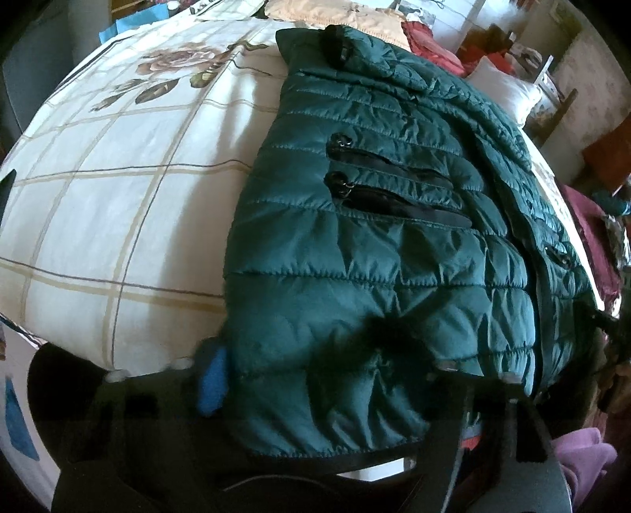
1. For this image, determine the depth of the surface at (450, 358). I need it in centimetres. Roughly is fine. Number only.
10
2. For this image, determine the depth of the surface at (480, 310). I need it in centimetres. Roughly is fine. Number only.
12
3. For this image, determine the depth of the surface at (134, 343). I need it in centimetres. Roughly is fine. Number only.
10
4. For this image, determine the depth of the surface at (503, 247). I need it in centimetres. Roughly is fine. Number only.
14
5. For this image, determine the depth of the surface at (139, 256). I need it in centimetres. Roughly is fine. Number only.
12
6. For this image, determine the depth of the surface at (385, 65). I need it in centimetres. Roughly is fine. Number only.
19
